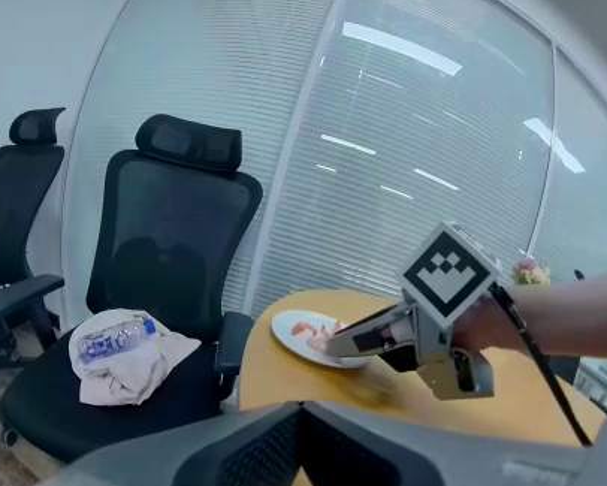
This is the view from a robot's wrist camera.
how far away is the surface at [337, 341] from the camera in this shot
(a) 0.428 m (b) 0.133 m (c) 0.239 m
c
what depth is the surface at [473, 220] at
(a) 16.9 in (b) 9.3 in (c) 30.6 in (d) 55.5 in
c
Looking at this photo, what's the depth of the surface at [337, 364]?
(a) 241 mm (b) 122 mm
a
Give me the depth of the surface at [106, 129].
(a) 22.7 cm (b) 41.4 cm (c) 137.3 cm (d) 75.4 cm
d
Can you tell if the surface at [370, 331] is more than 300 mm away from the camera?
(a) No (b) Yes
a
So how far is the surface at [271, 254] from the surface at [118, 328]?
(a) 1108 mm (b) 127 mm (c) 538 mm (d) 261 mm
c
